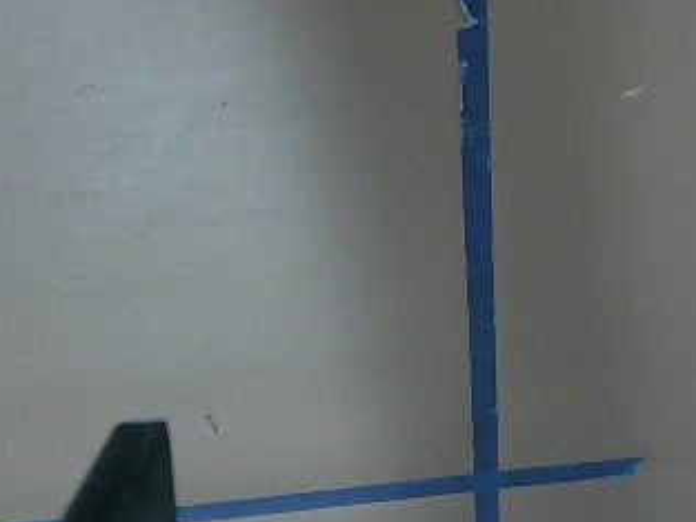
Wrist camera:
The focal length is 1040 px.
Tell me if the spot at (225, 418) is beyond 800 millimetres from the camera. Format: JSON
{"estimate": false}
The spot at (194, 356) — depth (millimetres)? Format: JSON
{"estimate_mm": 375}
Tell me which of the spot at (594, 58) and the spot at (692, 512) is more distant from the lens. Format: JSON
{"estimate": "spot at (692, 512)"}
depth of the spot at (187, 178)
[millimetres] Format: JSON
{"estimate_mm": 336}
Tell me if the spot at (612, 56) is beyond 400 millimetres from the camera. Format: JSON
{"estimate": false}
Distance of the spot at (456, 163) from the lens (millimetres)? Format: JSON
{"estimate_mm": 337}
